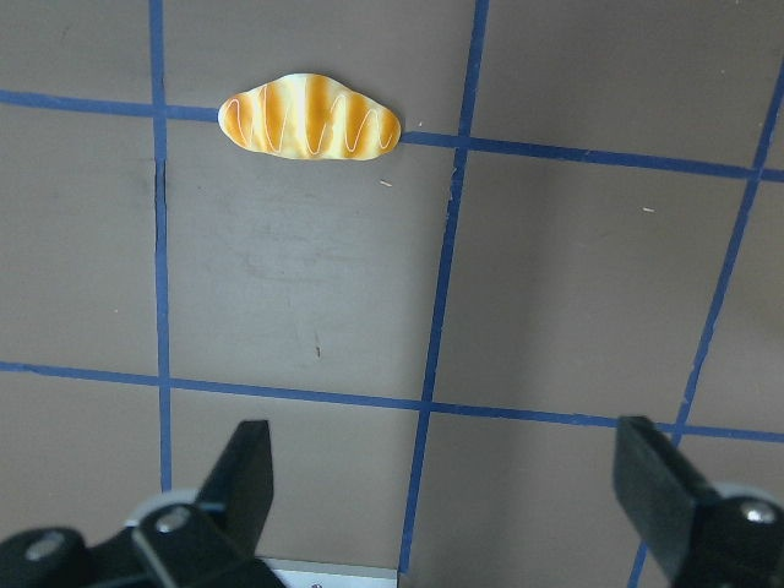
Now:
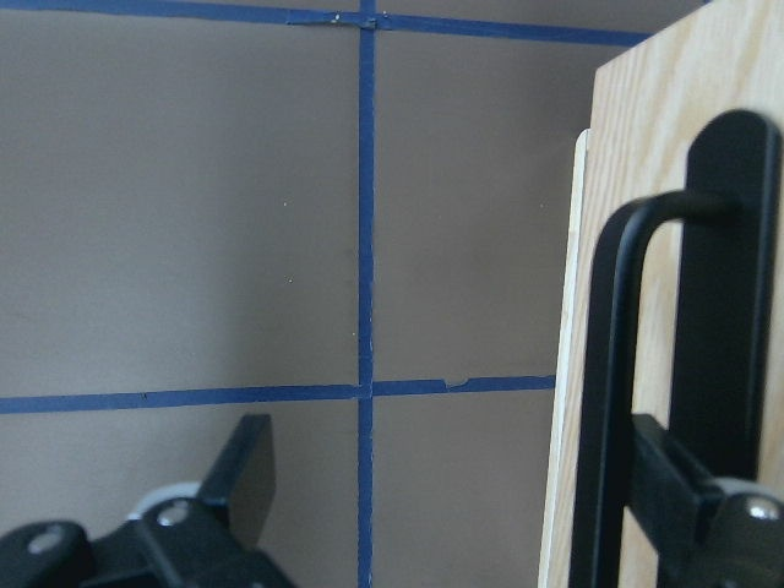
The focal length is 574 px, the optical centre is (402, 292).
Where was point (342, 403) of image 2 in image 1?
[733, 183]
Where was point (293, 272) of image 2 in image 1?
[727, 64]
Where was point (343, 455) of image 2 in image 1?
[723, 224]
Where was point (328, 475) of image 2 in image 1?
[707, 239]
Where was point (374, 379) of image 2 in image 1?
[765, 167]
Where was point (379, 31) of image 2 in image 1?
out of view
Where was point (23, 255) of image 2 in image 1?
[526, 24]
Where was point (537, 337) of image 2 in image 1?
out of view
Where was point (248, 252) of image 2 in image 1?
[696, 42]
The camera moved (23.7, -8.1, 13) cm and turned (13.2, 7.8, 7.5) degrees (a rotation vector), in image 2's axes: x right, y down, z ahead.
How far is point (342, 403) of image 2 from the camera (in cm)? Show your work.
Match in image 1: (733, 183)
Lens distortion: small
Corrected for the turn = (733, 183) rotated by (-13.2, -7.8, -7.5) degrees = (623, 285)
Shift in x = 623 − 342 = 281 px
Pixels from centre = 623 − 402 = 221 px
Depth = (focal length × move right − pixels from centre × move ahead) ÷ shift = (574 × 23.7 − 221 × 13) ÷ 281 = (13603.8 − 2873) ÷ 281 = 10730.8 ÷ 281 = 38.2 cm
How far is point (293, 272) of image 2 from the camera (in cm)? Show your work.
Match in image 1: (727, 64)
Lens distortion: small
Corrected for the turn = (727, 64) rotated by (-13.2, -7.8, -7.5) degrees = (594, 185)
Shift in x = 594 − 293 = 301 px
Pixels from centre = 594 − 402 = 192 px
Depth = (focal length × move right − pixels from centre × move ahead) ÷ shift = (574 × 23.7 − 192 × 13) ÷ 301 = (13603.8 − 2496) ÷ 301 = 11107.8 ÷ 301 = 36.9 cm
